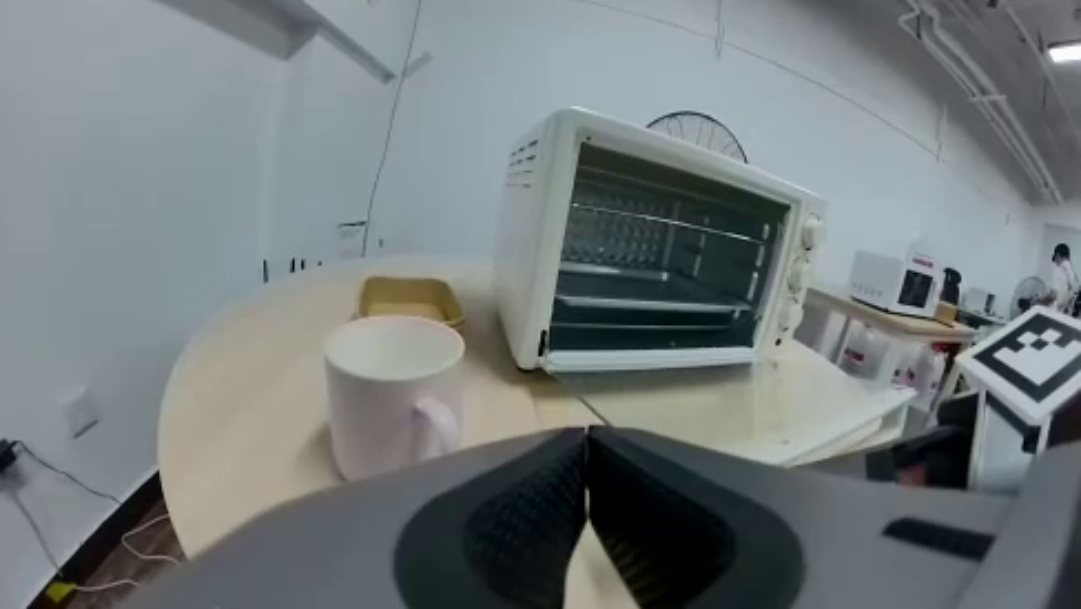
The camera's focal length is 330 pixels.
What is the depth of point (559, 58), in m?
1.643
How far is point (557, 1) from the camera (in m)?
1.573
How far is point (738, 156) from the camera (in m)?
1.411
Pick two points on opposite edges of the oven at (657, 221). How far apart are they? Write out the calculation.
Physical size ≈ 25.1 cm
Endpoints: (622, 371), (677, 141)
Apparent size = sqrt((677 - 622)^2 + (371 - 141)^2) = 236 px
